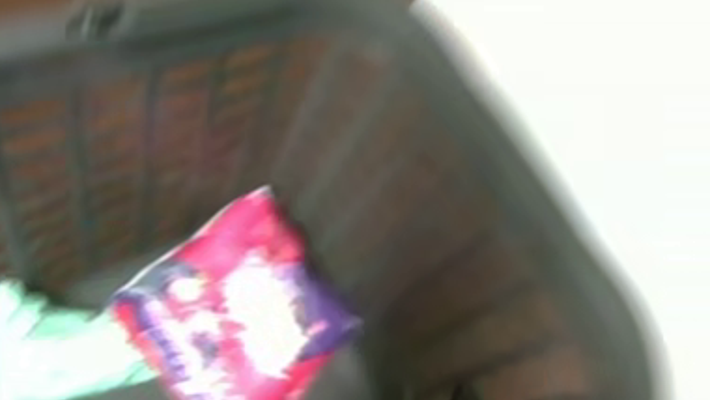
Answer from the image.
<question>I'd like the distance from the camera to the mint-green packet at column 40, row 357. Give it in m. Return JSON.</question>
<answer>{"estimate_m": 0.394}</answer>
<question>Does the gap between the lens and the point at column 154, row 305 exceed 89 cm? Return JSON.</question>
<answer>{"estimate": false}</answer>
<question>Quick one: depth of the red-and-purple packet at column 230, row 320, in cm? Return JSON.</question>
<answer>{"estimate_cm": 42.1}</answer>
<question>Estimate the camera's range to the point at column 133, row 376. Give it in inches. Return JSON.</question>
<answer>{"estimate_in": 16.7}</answer>
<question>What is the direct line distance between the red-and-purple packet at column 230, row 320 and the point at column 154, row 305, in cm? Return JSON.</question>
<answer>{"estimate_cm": 4.9}</answer>
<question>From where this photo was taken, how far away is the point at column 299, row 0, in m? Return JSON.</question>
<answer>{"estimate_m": 0.291}</answer>
